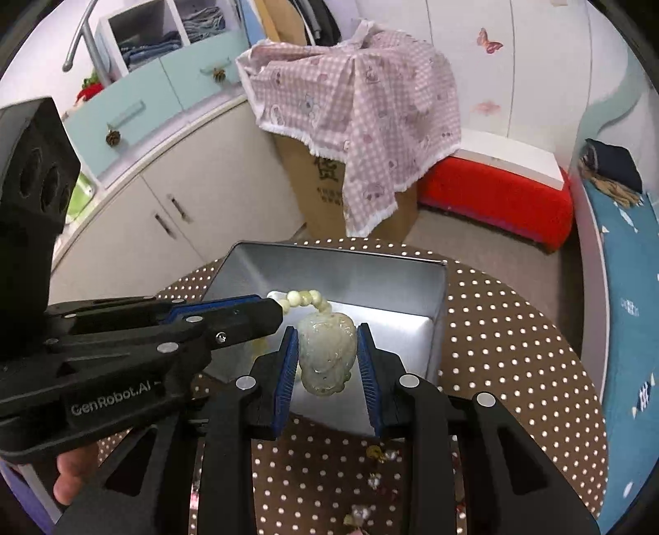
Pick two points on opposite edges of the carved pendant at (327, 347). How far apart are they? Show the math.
True size ≈ 4.3 cm
Endpoints: (324, 310), (331, 395)
Size in pixels = √((331 − 324)² + (395 − 310)²) = 85 px
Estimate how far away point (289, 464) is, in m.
0.138
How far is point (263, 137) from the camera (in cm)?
85.9
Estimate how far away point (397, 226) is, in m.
1.079
